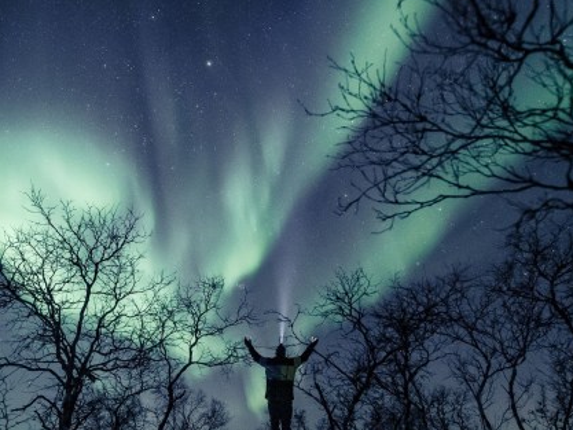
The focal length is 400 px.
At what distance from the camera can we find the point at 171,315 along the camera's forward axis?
12.3 metres

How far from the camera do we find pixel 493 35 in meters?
3.47

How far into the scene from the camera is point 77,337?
9.87m

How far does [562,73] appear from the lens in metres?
3.35

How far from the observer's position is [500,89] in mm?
3602

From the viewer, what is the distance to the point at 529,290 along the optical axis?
12201 millimetres

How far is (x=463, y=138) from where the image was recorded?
370cm

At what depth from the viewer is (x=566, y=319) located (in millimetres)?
11673

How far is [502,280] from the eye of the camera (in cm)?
1260
